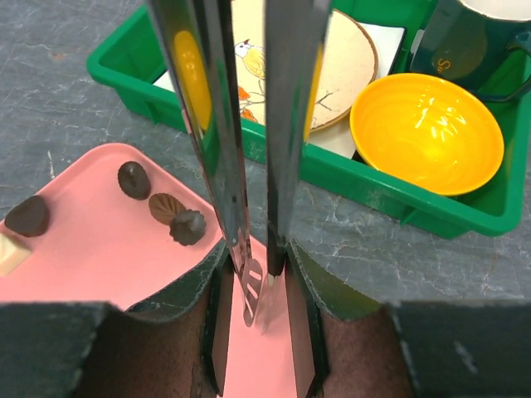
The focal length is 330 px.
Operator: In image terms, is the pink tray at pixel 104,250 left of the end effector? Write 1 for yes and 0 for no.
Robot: 1
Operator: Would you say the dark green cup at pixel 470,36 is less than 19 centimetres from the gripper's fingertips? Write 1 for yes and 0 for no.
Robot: 0
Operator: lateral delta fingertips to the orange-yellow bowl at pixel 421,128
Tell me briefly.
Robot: From here, 14.6 centimetres to the right.
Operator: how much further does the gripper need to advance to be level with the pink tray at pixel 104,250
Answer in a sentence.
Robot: I'd say 6.2 centimetres.
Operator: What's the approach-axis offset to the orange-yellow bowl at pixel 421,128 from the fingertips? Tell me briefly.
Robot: 15.7 centimetres from the fingertips.
